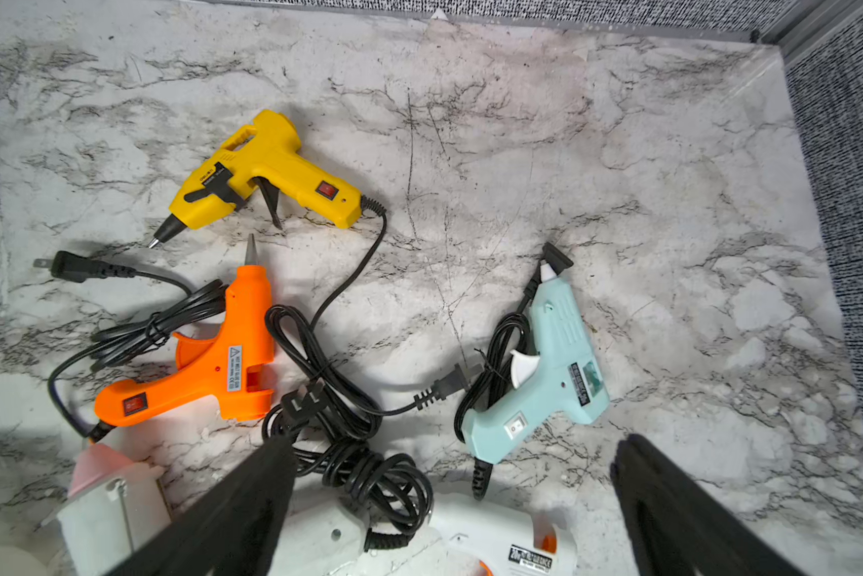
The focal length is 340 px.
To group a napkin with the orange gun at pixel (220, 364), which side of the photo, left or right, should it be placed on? Left
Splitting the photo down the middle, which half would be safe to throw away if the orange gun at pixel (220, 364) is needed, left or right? Right
